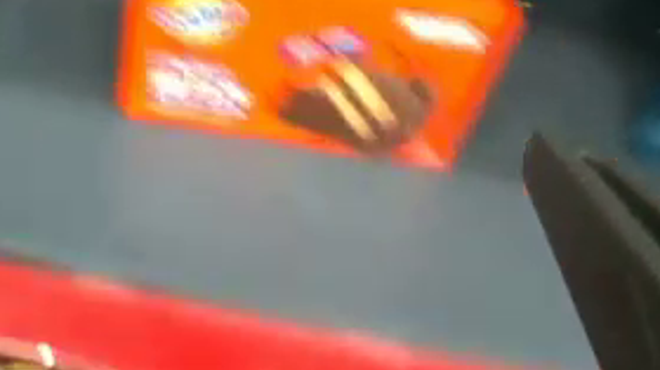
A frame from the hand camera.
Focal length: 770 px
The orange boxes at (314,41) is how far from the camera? 34.2 cm
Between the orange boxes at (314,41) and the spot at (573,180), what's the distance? 23.9 cm
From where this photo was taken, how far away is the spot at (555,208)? 12.1 cm
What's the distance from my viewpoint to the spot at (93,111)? 37.2 cm
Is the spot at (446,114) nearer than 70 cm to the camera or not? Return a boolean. true
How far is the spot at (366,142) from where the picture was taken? 38.5 cm
